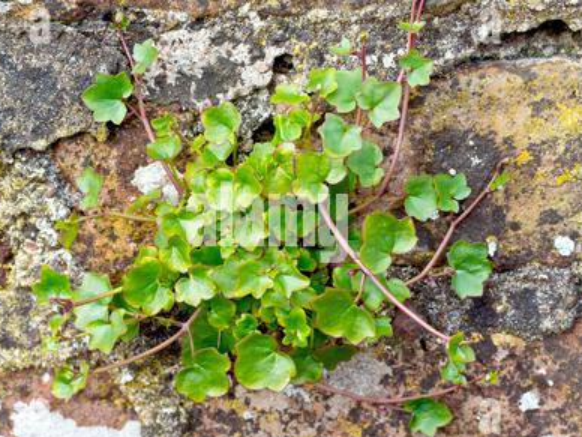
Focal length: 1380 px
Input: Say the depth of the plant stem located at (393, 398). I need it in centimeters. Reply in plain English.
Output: The estimated depth of the plant stem located at (393, 398) from the camera is 79.1 centimeters.
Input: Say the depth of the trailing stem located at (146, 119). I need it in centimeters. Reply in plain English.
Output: The estimated depth of the trailing stem located at (146, 119) from the camera is 79.9 centimeters.
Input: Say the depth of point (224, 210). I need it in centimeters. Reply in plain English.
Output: The estimated depth of point (224, 210) from the camera is 75.4 centimeters.
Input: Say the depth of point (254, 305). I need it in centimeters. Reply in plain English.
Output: The estimated depth of point (254, 305) from the camera is 77.5 centimeters.
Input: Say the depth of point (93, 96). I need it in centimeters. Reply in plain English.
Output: The estimated depth of point (93, 96) from the camera is 79.2 centimeters.
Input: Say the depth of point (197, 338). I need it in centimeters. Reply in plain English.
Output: The estimated depth of point (197, 338) from the camera is 78.7 centimeters.
